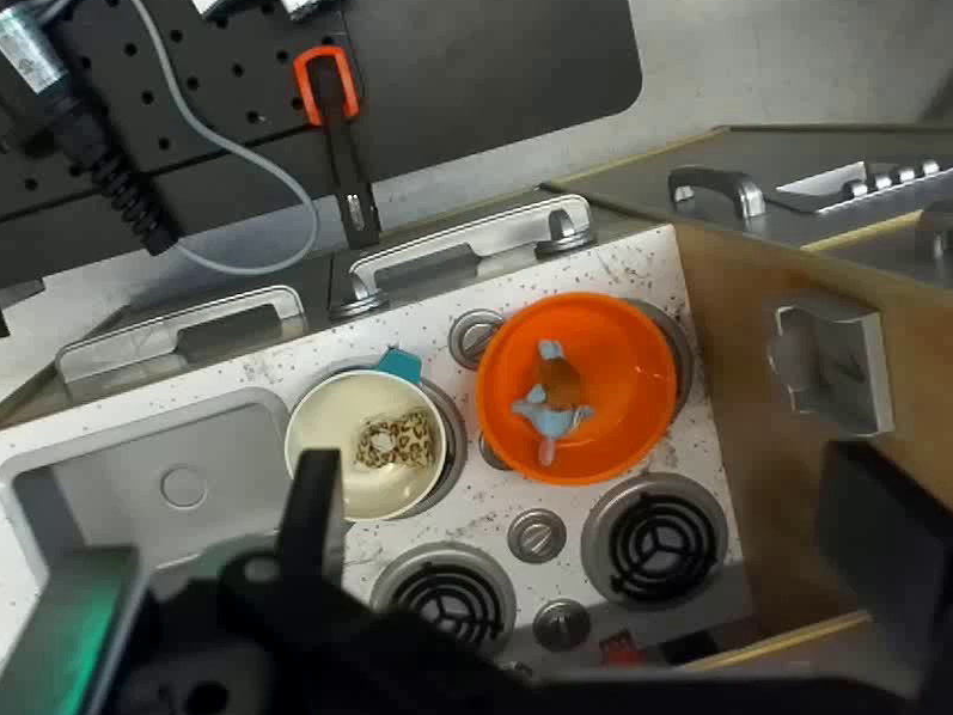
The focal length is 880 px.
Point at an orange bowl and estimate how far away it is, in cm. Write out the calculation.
Location: (639, 376)
Opposite edges: (475, 389), (683, 389)
Size in the image = 683 - 475 = 208 px
Real size ~ 15.9 cm
Distance from the camera = focal length * real size / size in the image = 880 * 15.9 / 208 = 67.3 cm
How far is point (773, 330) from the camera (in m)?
0.541
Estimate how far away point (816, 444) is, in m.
0.579
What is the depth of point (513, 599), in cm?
80.0
